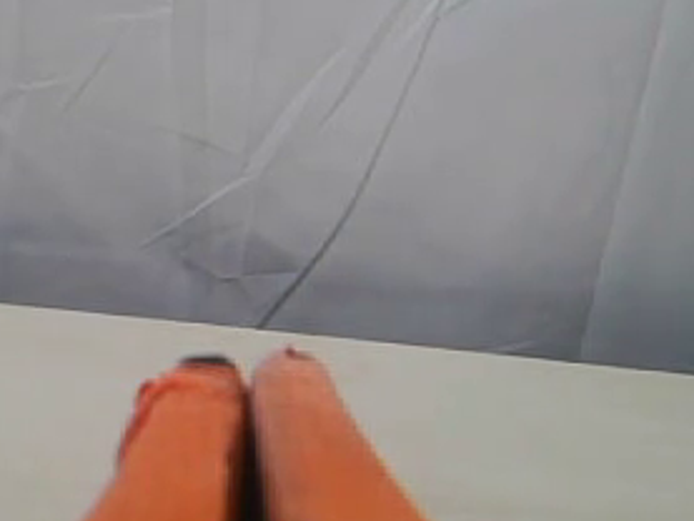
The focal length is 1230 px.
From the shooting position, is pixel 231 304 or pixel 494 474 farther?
pixel 231 304

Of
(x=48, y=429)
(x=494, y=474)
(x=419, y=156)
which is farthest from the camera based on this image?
(x=419, y=156)

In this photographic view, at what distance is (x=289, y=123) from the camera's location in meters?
0.779

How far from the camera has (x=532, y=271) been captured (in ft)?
2.777

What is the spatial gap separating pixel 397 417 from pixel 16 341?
20.9 centimetres

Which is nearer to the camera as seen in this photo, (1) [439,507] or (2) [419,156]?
(1) [439,507]

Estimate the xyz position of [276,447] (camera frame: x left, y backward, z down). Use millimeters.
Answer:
(6, -99, 14)

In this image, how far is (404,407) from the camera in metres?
0.691

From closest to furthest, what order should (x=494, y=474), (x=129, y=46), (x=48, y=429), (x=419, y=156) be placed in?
(x=48, y=429)
(x=494, y=474)
(x=129, y=46)
(x=419, y=156)

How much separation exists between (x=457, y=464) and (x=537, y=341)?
0.785 ft

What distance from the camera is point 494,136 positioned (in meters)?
0.805

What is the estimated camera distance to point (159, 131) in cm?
76.5

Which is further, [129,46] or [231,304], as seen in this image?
[231,304]

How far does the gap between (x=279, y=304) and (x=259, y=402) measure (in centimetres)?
71.9

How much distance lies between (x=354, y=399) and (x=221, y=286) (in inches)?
6.46

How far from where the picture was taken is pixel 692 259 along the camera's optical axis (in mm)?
862

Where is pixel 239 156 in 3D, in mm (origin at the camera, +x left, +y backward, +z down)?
(68, -781, -66)

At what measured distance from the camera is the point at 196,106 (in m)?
0.764

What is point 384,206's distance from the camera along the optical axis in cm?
81.1

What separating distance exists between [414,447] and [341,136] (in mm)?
223

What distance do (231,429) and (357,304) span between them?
2.407 ft

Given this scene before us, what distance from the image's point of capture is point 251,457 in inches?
3.97

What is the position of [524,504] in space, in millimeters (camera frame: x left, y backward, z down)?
(-84, -623, 116)
